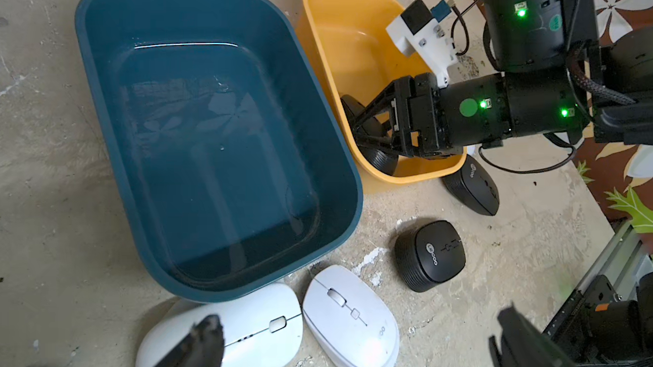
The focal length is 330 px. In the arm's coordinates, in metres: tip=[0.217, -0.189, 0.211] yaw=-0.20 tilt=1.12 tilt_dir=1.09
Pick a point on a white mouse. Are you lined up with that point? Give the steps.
White mouse: at (251, 331)
Spot straight below the gripper: (238, 355)
Offset right in the image ≈ 0.005 m
Offset up in the image ≈ 0.013 m
Image right, in the arm's axes = (cos(yaw), sin(yaw)) = (cos(-0.20), sin(-0.20)) = (0.980, -0.199)
Image up, in the arm's axes = (-sin(yaw), cos(yaw)) = (0.199, 0.980)
Move = offset right × image right + offset up × image up = 0.005 × (0.980, -0.199) + 0.013 × (0.199, 0.980) = (0.007, 0.012) m
New position = tip + move = (0.217, -0.189) + (0.007, 0.012) = (0.224, -0.177) m
Distance to move = √(0.007² + 0.012²) = 0.014 m
Lined up (within 0.02 m)? 0.014 < 0.02, so yes
